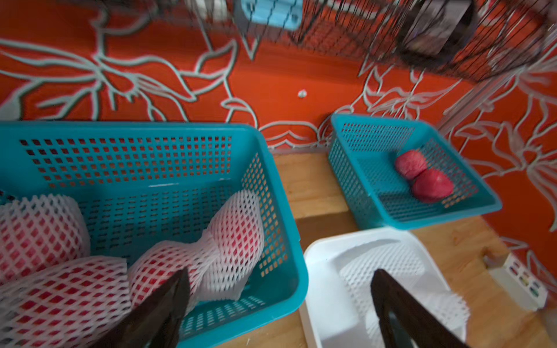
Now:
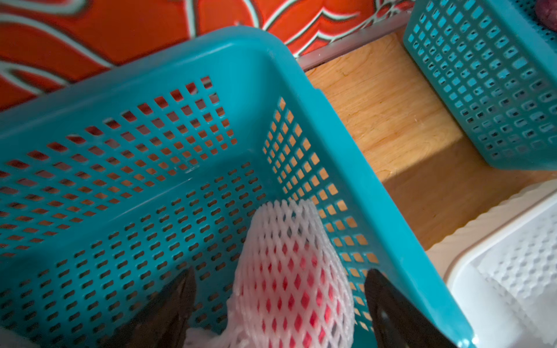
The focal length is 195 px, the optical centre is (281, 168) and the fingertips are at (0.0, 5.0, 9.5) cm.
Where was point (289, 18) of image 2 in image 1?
[272, 129]
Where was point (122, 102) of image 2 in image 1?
[189, 133]
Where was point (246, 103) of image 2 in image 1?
[241, 152]
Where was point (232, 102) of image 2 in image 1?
[235, 150]
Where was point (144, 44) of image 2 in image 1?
[205, 118]
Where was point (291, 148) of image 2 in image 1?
[255, 174]
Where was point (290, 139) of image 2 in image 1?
[256, 170]
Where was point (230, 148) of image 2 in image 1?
[225, 173]
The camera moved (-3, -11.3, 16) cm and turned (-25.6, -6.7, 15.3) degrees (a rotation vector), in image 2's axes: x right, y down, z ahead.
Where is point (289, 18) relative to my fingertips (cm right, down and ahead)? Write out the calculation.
In image 1: (272, 129)
Lens distortion: small
Without the rotation = (272, 129) rotated by (25.6, 6.7, -15.3) degrees = (270, 25)
Shift in x = 270 − 289 = -19 px
Pixels from centre = 270 − 281 = -11 px
Depth = (focal length × move right − pixels from centre × move ahead) / shift = (195 × (-3) − (-11) × 16) / (-19) = (-585 − (-176)) / (-19) = -409 / (-19) = 21.5 cm
Right of the camera ≈ 0.8 cm
Down from the camera ≈ -15.5 cm
From the fingertips = (right, down, depth) − fingertips = (0.8, -15.5, 21.5) − (0.0, 5.0, 9.5) = (0.8, -20.5, 12.0) cm
Would closing now pinch that exact spot? no
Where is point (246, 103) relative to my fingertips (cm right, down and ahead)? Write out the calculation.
In image 1: (241, 152)
Lens distortion: small
Without the rotation = (241, 152) rotated by (25.6, 6.7, -15.3) degrees = (245, 67)
Shift in y = 67 − 103 = -36 px
Pixels from centre = 67 − 168 = -101 px
Depth = (focal length × move down − pixels from centre × move ahead) / shift = (195 × (-11.3) − (-101) × 16) / (-36) = (-2203.5 − (-1616)) / (-36) = -587.5 / (-36) = 16.3 cm
Right of the camera ≈ -2.9 cm
Down from the camera ≈ -5.1 cm
From the fingertips = (right, down, depth) − fingertips = (-2.9, -5.1, 16.3) − (0.0, 5.0, 9.5) = (-2.9, -10.1, 6.8) cm
Would closing now pinch that exact spot? no
